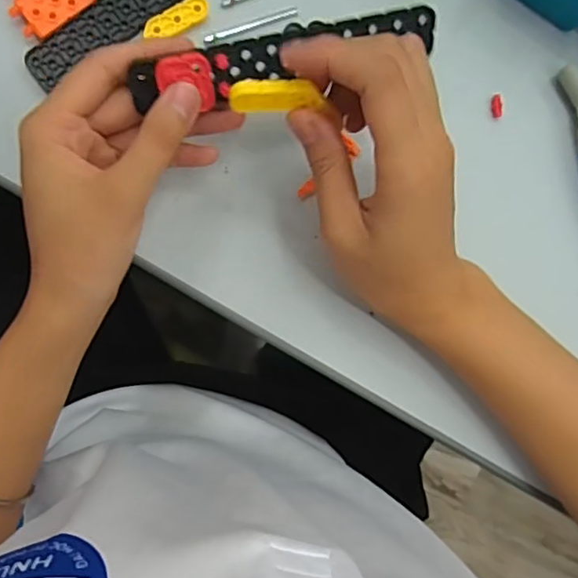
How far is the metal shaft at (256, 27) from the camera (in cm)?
32.8
